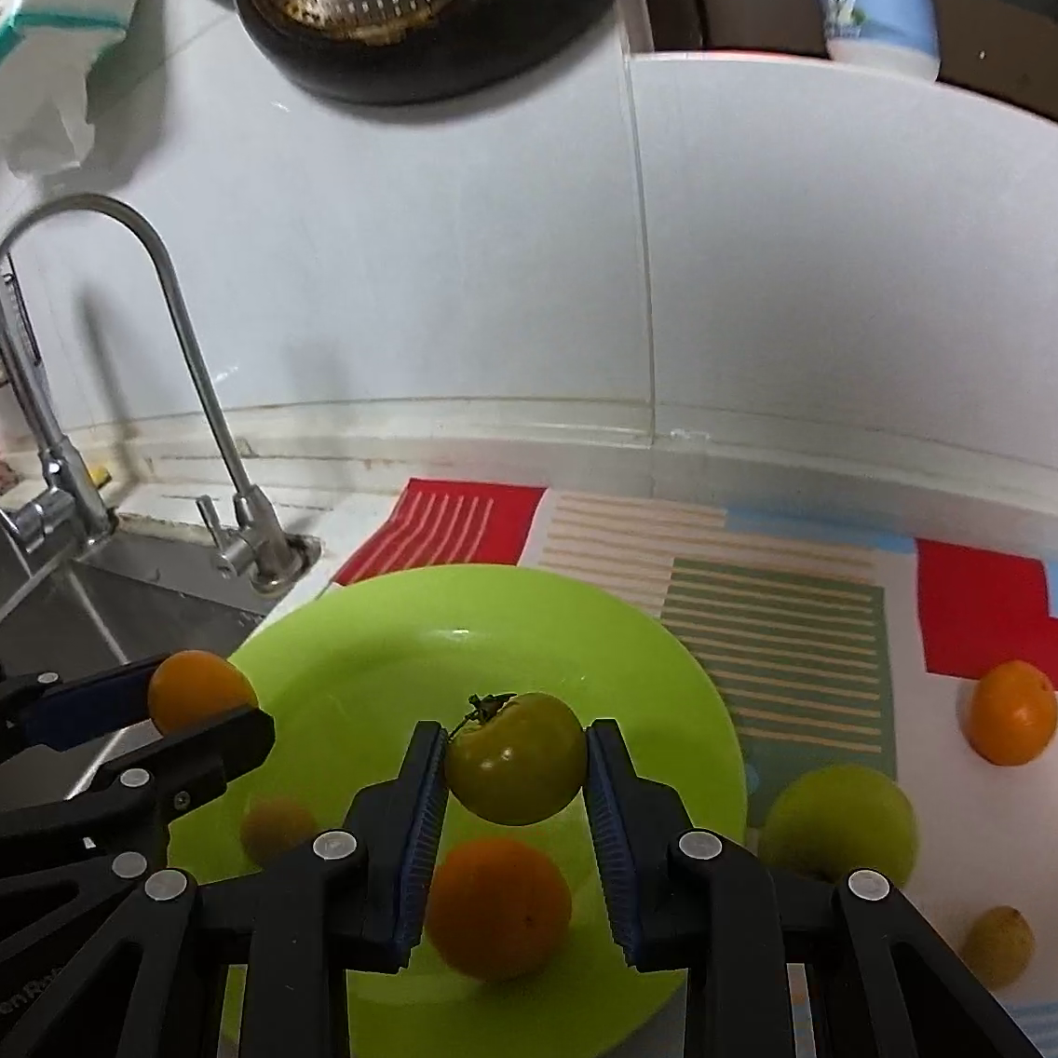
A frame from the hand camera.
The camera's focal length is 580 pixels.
Suppose the green apple stays put and the green tomato seen at [513, 769] is blown away from it. Would the green tomato seen at [513, 769] drift to the right in the photo? no
Horizontally speaking, is the green tomato seen at [513, 769] between the green apple and the left edge of the image? yes
